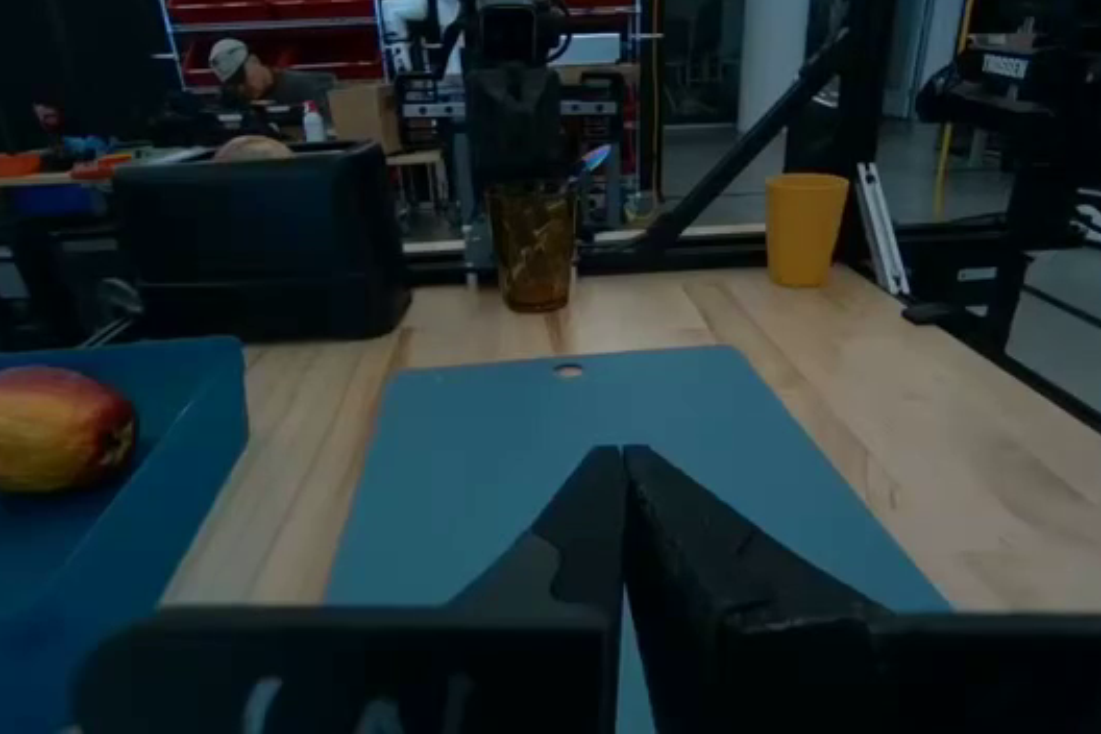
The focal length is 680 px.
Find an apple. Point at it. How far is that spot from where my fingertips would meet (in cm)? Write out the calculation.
Where the fingertips would meet: at (632, 483), depth ≈ 11.0 cm
Apple: at (44, 422), depth ≈ 38.4 cm
Forward = object depth − fingertip depth = 38.4 − 11.0 = 27.4 cm
Right of the fingertips ≈ -31.1 cm
Down from the fingertips ≈ 1.4 cm
Straight-line distance = √(forward² + right² + down²) = √(27.4² + (-31.1)² + 1.4²) = 41.5 cm
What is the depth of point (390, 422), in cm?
47.6
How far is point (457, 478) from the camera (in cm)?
40.9
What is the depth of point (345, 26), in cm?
370.0
